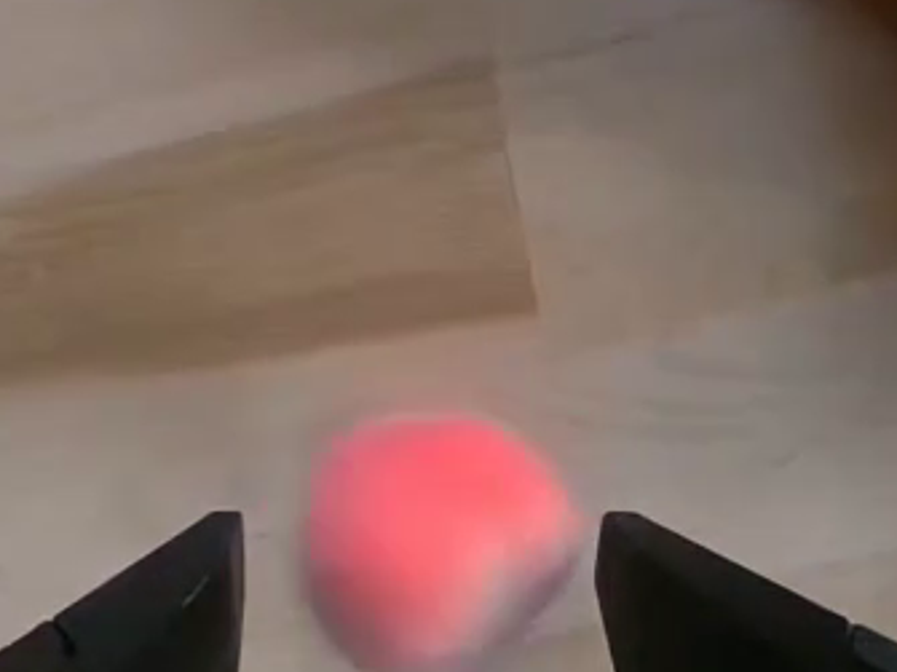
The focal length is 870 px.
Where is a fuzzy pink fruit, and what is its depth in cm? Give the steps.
Location: (440, 515)
Edge pixels: (332, 632), (521, 443)
Span in pixels = sqrt((521 - 332)^2 + (632 - 443)^2) = 267 px
Actual span: about 4.0 cm
Distance = focal length * actual span / span in pixels = 870 * 4.0 / 267 = 13.0 cm
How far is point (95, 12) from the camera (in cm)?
9.4
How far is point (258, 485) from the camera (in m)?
0.12
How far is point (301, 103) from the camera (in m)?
0.10
